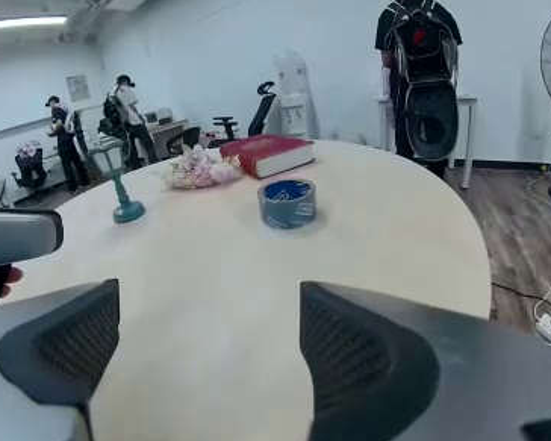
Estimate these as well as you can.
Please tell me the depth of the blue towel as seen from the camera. I can't answer that: there isn't a blue towel in the photo.
From this vantage point, how far off is the spot at pixel column 79, row 250? 331 mm or so.
